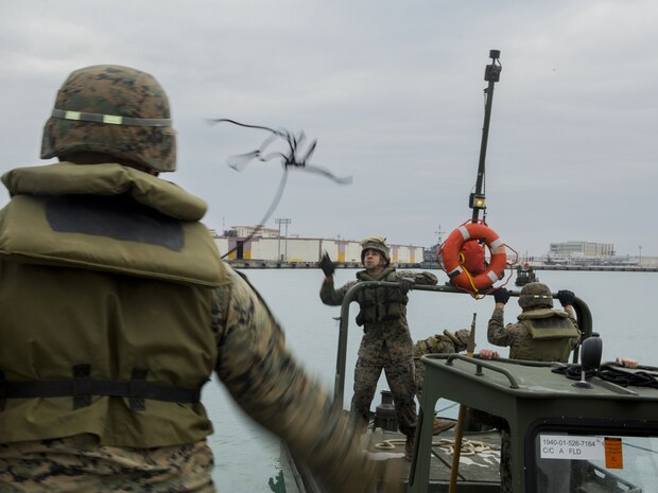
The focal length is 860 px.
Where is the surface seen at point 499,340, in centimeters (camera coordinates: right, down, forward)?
(134, 74, 673)

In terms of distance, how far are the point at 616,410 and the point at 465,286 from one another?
12.2ft

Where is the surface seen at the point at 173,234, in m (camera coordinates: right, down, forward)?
(-0.33, -0.02, 1.79)

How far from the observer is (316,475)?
1.90 metres

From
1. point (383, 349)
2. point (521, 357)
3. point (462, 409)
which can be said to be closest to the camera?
point (462, 409)

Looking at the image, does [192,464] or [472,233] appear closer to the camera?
[192,464]

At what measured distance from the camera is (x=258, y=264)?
62.5 meters

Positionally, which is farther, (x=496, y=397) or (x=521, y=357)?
(x=521, y=357)

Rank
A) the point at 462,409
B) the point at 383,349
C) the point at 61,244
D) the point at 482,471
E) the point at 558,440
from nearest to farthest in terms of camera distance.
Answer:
the point at 61,244 → the point at 558,440 → the point at 462,409 → the point at 482,471 → the point at 383,349

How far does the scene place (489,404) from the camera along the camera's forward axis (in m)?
3.44

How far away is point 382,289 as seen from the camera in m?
7.49

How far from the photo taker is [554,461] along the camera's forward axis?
320cm

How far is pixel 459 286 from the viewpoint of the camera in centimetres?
688

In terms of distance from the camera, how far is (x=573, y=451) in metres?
3.17

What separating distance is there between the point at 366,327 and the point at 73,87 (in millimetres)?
6128

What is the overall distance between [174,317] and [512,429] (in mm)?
1830

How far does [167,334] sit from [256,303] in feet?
0.84

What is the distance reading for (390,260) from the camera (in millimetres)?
7731

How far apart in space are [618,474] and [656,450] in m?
0.18

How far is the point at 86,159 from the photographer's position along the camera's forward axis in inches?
73.2

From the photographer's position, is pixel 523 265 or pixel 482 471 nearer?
pixel 482 471

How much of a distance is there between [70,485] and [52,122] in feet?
2.52

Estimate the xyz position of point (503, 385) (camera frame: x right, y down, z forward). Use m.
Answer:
(0.68, 0.55, 3.36)
